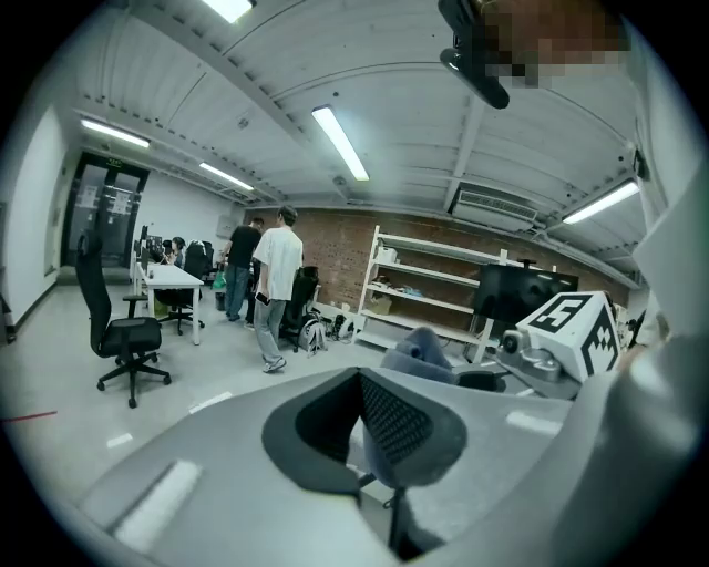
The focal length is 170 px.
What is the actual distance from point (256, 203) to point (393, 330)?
4.941m

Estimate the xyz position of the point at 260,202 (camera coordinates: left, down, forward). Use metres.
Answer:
(2.697, -2.366, 4.099)

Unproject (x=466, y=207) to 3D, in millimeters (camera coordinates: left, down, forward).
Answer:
(-1721, -1204, 2177)

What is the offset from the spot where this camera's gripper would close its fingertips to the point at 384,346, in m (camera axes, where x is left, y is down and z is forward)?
(-0.443, 0.894, 2.371)

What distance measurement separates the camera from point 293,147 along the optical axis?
2012 mm

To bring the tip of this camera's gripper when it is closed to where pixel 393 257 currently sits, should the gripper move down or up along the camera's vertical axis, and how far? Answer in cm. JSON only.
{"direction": "up", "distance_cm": 47.3}

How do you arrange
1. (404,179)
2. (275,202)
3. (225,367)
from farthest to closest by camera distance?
(275,202) → (404,179) → (225,367)

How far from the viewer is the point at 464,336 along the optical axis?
2.158m

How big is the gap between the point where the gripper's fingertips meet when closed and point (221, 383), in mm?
1714

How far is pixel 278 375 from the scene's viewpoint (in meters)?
1.458

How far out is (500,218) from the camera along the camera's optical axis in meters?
2.082

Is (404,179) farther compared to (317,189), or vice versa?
(317,189)

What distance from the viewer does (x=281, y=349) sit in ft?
6.447

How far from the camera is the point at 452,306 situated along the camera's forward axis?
85.54 inches

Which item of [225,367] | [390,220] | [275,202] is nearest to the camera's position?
[225,367]

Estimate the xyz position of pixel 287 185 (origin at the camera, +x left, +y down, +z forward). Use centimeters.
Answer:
(156.1, -228.4, 333.9)

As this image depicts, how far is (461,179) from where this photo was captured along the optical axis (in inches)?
67.68

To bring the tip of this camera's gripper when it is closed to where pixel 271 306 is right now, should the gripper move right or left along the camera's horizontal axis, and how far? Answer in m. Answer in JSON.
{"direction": "left", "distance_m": 0.831}

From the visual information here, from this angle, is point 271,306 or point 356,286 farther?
point 356,286

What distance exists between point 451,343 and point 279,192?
5.048m

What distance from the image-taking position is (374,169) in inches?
88.08

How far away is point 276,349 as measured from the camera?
1541mm

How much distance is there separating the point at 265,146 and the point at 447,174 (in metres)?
2.755

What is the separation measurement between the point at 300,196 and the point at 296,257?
2.943 metres

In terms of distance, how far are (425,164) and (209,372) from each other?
349.2 centimetres

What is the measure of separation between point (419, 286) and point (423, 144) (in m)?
2.125

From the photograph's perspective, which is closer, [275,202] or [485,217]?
[485,217]
